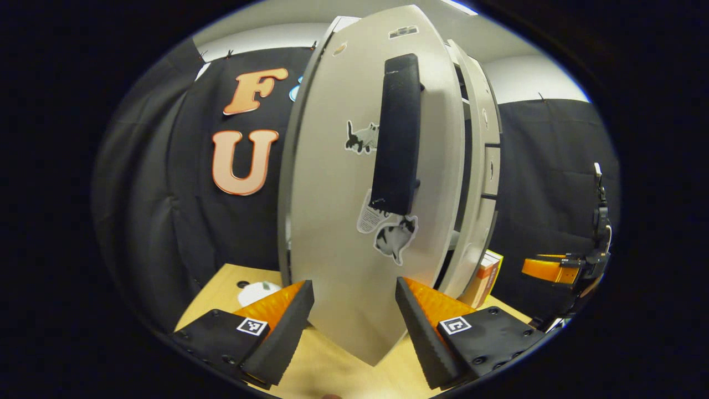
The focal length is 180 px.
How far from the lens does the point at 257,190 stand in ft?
2.089

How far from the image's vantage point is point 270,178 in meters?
0.648

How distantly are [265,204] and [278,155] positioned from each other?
8.97 inches

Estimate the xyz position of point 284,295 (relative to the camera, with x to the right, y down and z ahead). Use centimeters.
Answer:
(-5.0, 7.7, 10.5)

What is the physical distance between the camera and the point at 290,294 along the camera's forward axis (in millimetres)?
109

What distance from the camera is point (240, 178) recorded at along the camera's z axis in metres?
0.608

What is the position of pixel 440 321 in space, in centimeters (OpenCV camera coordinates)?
(4.8, 7.6, 6.9)

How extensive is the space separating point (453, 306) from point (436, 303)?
1.2cm

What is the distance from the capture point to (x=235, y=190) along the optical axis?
2.009 ft

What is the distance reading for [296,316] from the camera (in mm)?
90

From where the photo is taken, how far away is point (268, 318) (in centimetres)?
7.2

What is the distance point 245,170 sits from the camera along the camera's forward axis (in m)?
0.613

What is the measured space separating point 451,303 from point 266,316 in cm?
11.7

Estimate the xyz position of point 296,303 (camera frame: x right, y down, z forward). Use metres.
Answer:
(-0.040, 0.080, 0.099)

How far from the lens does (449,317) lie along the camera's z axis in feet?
0.231
